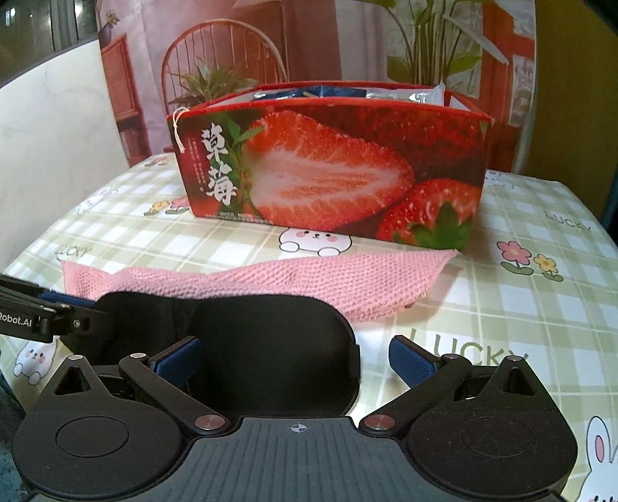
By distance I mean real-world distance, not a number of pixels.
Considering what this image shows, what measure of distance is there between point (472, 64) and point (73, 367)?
2.130ft

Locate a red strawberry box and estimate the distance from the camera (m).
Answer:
(328, 174), 0.239 m

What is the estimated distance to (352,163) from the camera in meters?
0.22

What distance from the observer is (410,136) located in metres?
0.19

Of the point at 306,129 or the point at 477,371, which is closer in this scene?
the point at 477,371

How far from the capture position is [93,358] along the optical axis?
0.487ft

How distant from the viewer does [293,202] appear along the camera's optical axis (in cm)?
27.3

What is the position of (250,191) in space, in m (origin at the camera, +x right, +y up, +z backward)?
(-0.045, 0.078, -0.283)

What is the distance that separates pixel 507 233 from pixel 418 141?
16.7 cm

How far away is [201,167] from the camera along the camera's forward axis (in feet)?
0.93

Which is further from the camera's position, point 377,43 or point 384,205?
point 377,43

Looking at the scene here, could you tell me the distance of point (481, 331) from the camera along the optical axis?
0.565 feet

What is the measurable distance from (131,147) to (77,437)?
1117 mm

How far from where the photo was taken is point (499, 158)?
44.7 centimetres

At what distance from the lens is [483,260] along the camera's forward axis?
0.23m

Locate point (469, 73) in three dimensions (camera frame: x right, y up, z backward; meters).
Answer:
(0.332, 0.370, -0.376)

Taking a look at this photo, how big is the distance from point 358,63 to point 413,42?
125 mm

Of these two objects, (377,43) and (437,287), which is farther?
(377,43)
